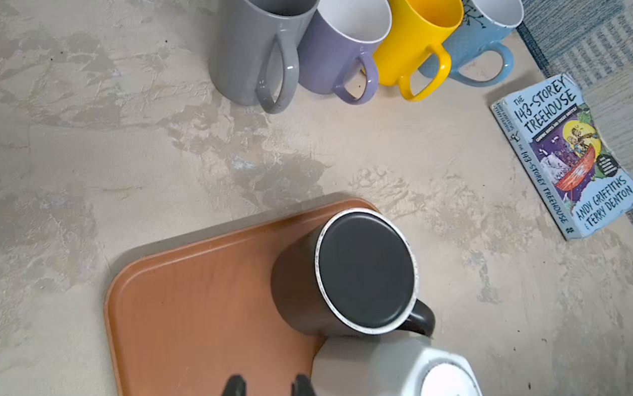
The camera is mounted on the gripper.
Query: Of the point at (589,15) and the point at (310,164), which one is farther from the camera?
Result: The point at (589,15).
Query: Find the depth of the point at (161,212). Measure in centimetres. Round it.
Result: About 28cm.
Query: Please determine whether the point at (157,93) is closer to the camera than the point at (519,6).
Result: Yep.
